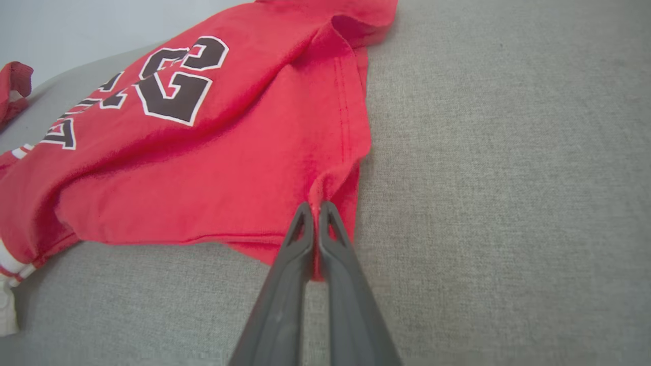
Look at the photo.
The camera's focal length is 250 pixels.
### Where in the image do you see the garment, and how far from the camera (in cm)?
(214, 168), 16.3 cm

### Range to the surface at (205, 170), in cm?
16.4

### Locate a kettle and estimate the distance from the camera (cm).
Not visible.

